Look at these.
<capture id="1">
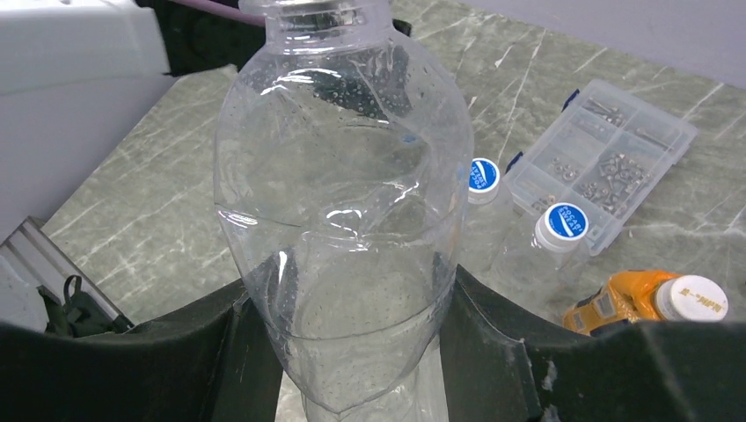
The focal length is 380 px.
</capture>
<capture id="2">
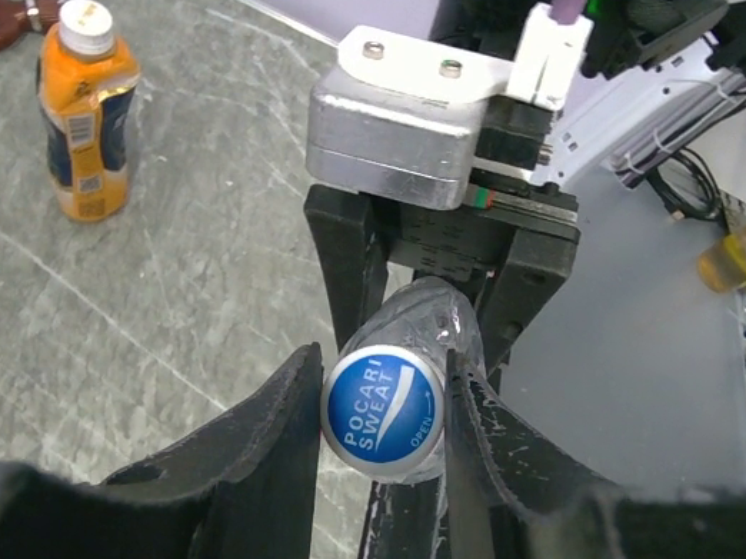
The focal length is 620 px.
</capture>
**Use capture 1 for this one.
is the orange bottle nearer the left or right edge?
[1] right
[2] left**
[1]

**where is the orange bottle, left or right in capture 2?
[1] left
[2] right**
[1]

